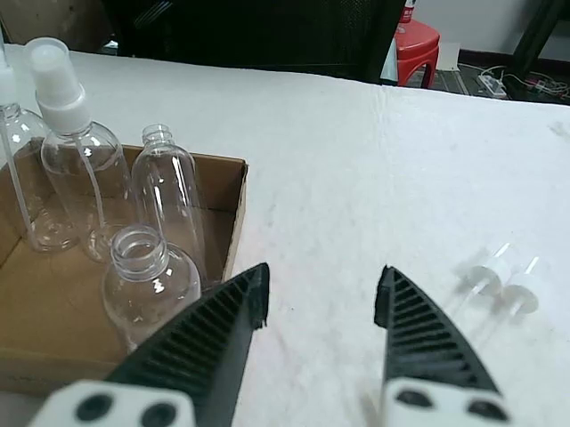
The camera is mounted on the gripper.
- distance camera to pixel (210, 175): 31 cm
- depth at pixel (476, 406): 7 cm
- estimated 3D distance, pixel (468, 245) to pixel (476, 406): 29 cm
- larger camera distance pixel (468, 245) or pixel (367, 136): pixel (367, 136)
